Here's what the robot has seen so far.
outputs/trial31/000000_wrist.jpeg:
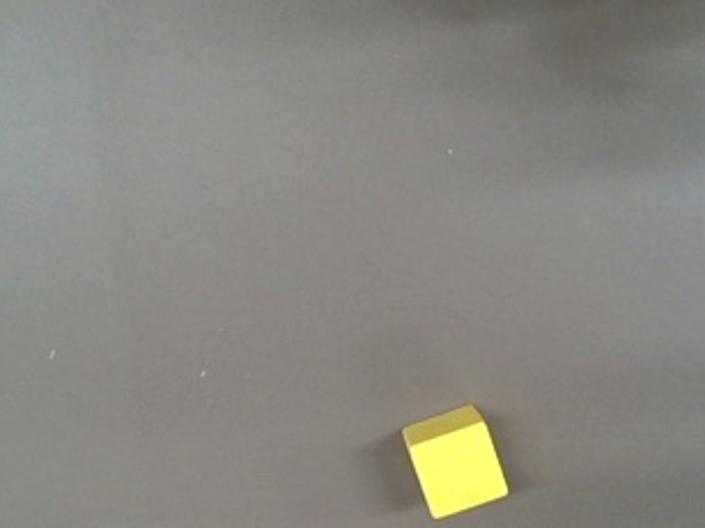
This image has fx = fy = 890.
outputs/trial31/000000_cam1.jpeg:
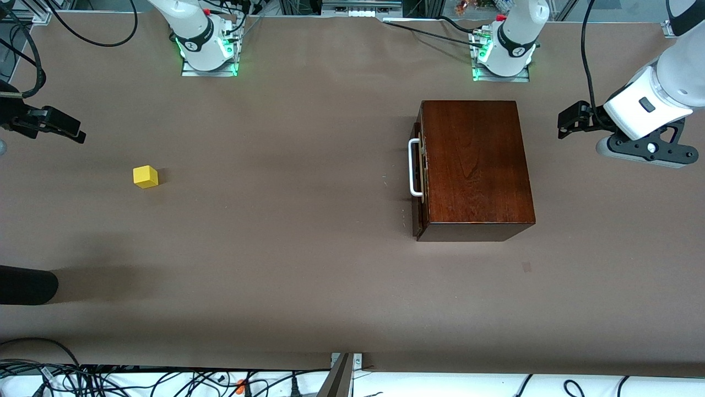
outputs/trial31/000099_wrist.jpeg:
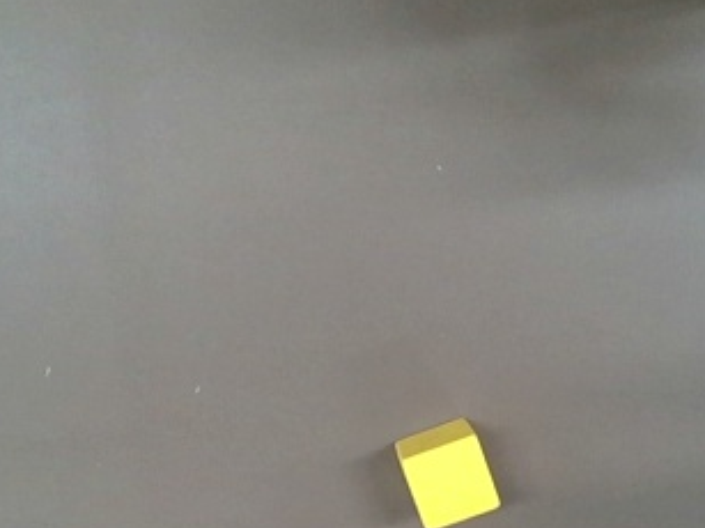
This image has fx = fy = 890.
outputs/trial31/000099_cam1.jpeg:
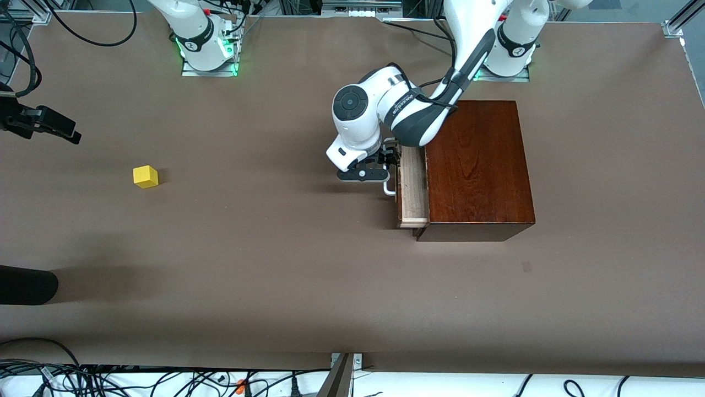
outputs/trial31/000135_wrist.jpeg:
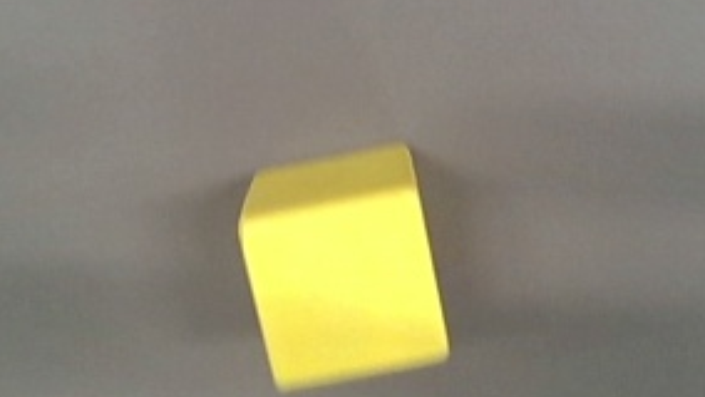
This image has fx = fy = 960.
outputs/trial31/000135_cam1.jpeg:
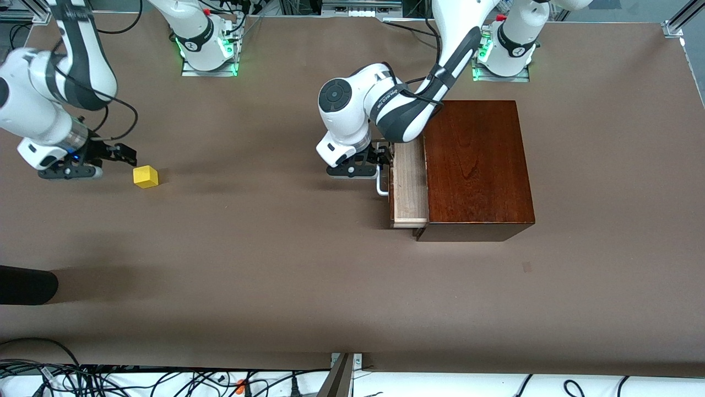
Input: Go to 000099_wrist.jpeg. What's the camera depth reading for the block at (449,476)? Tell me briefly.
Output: Around 55 cm.
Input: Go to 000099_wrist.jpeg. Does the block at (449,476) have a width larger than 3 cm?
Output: Yes.
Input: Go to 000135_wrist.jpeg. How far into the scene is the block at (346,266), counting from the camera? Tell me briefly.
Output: It's 26 cm away.
